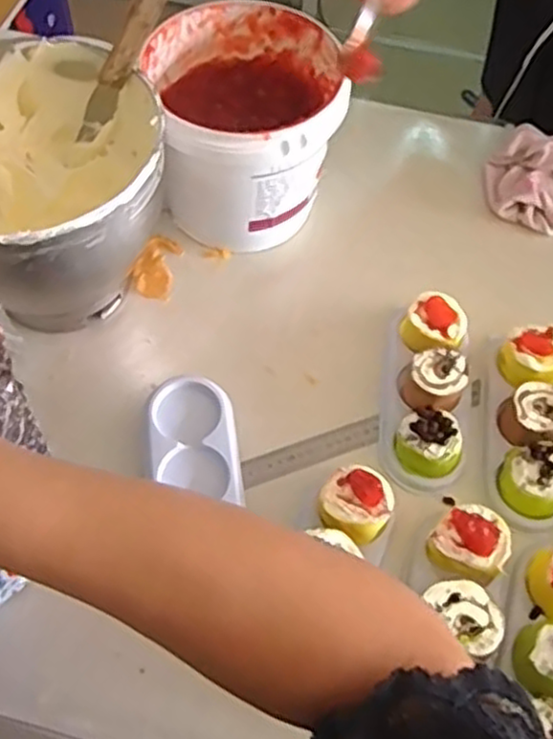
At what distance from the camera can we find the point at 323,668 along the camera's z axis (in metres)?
0.285

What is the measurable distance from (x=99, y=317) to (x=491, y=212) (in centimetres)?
47.6

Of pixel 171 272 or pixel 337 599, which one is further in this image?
pixel 171 272

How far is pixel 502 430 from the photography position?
0.705m

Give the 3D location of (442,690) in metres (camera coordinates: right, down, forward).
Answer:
(0.060, 0.115, 0.269)

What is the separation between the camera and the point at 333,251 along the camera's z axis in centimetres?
84.5

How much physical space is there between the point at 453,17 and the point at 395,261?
76.29 inches

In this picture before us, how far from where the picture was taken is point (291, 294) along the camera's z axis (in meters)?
0.813

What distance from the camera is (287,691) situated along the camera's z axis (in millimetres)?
288

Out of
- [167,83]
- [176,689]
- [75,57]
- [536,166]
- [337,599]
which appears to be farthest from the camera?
[536,166]

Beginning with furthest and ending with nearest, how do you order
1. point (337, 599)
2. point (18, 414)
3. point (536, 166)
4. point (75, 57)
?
point (536, 166) > point (75, 57) > point (18, 414) > point (337, 599)

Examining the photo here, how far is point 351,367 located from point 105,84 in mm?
370

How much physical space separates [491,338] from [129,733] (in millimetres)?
514

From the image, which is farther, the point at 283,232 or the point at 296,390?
the point at 283,232

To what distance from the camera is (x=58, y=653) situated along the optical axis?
23.80 inches

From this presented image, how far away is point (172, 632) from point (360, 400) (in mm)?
474

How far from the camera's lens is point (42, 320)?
722 millimetres

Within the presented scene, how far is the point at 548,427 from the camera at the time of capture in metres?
0.690

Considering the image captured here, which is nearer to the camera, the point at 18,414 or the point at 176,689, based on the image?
the point at 18,414

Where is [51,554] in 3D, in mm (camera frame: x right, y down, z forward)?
(-90, 74, 288)

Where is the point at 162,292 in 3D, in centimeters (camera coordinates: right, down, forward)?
(-12.7, -8.6, 79.5)

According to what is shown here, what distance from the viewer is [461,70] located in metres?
2.468

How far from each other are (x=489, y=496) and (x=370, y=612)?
42.4 cm
